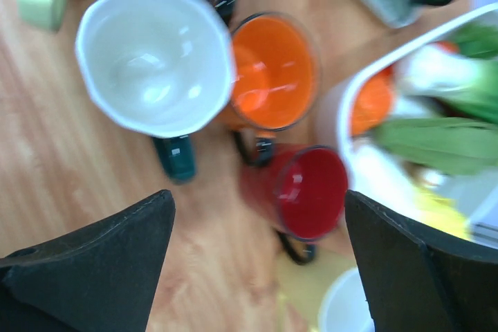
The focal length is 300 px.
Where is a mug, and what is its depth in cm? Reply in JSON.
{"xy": [292, 189], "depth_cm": 35.2}
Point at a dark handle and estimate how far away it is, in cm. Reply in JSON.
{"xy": [303, 256], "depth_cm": 29.4}
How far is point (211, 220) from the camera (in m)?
0.314
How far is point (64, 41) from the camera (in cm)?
23.2
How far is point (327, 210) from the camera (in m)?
0.301
